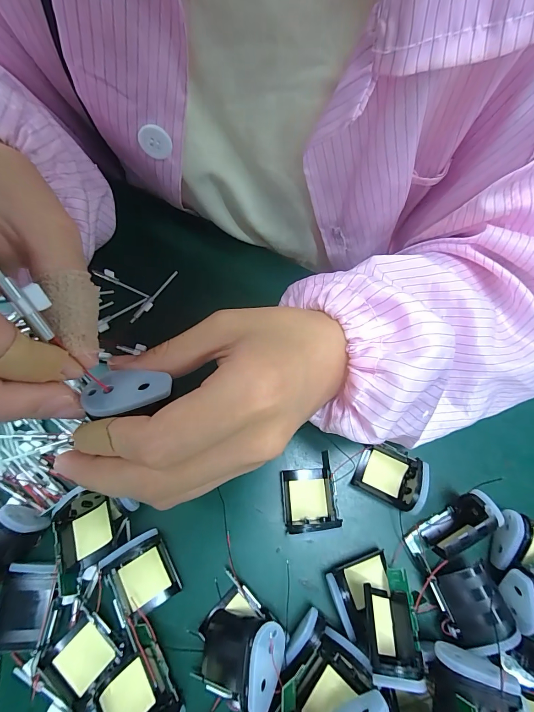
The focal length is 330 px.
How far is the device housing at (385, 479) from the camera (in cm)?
22.4
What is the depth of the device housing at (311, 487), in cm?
22.3
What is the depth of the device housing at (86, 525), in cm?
21.1
